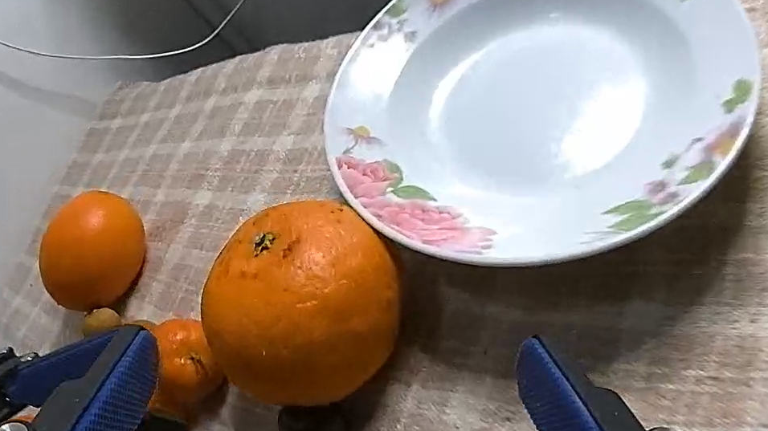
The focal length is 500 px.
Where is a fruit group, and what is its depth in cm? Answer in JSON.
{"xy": [300, 303], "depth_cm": 14.1}
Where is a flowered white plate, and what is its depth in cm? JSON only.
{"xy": [559, 90], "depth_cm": 18.5}
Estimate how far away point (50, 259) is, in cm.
25.3
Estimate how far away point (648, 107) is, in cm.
15.4
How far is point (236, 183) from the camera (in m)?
0.279
